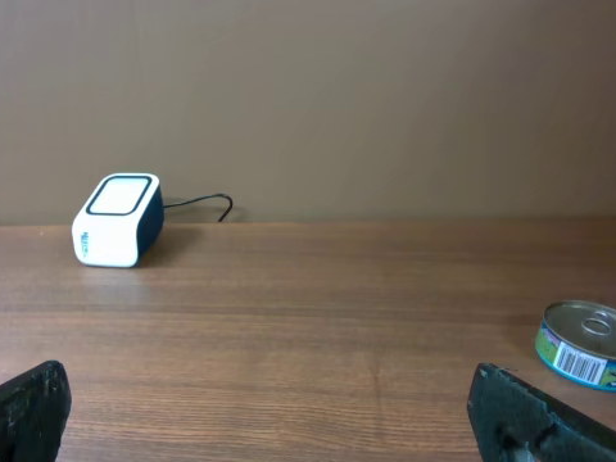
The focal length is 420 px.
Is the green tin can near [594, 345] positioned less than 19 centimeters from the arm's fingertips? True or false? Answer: False.
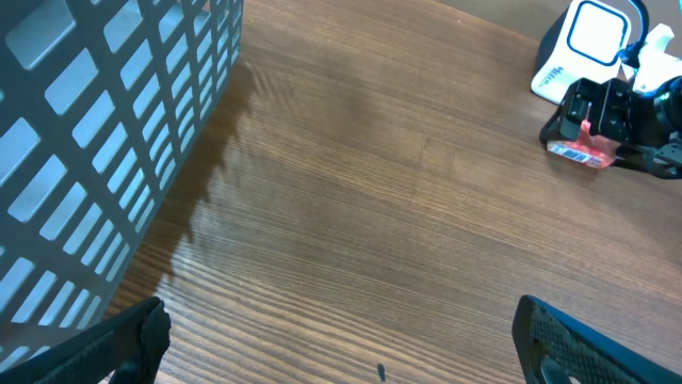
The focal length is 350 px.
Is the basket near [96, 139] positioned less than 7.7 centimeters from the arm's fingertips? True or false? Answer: False.
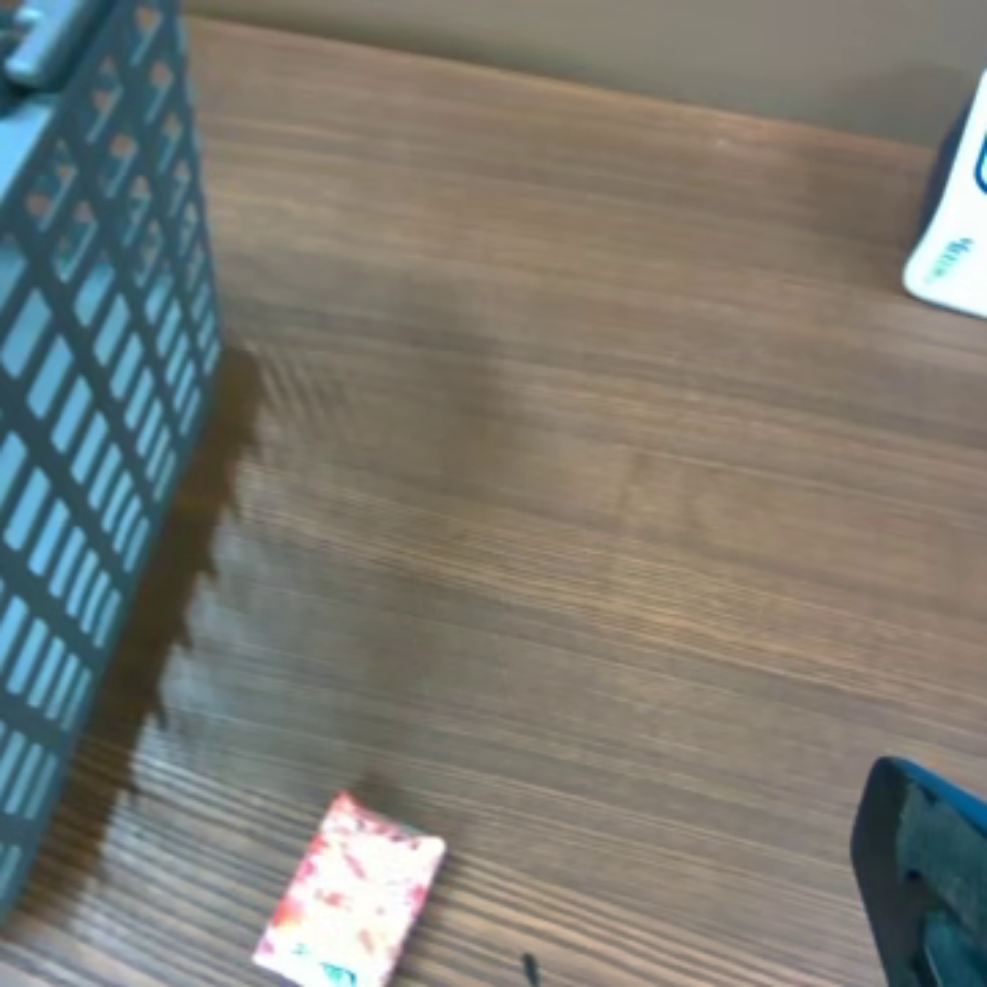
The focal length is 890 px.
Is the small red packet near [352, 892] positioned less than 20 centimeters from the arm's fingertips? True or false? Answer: False.
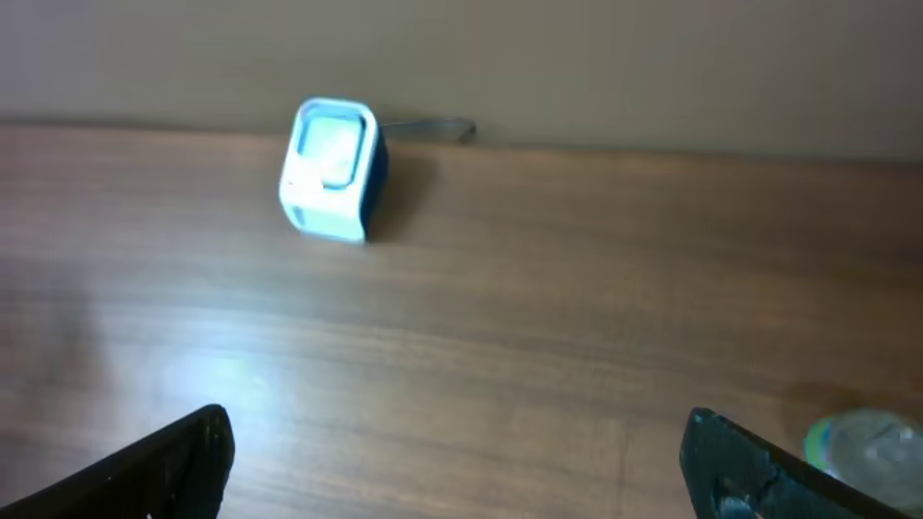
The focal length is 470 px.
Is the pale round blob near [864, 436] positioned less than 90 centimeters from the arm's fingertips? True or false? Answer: True.
